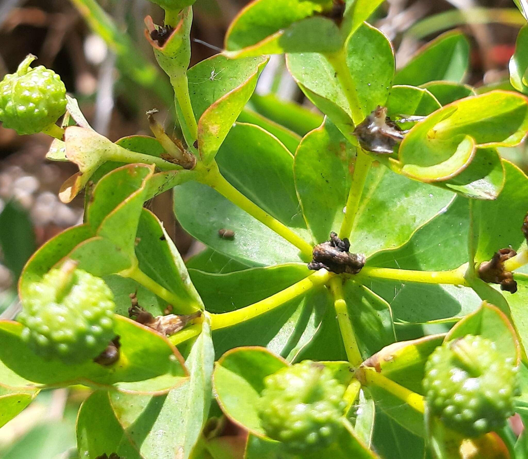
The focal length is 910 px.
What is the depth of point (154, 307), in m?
0.059
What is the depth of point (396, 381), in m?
0.055
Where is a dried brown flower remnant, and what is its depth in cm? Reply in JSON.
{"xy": [162, 320], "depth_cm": 5.5}
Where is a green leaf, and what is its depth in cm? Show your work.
Location: (375, 201)
Endpoints: (294, 164), (421, 224)
Size in pixels = sqrt((421 - 294)**2 + (224 - 164)**2) = 140 px
True size ~ 1.0 cm
Distance = focal length * true size / size in pixels = 910 * 1.0 / 140 = 6.5 cm
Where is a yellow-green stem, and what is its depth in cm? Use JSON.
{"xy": [269, 302], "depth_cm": 5.9}
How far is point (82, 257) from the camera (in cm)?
5.1
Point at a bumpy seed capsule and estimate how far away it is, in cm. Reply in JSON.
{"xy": [471, 385], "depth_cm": 4.8}
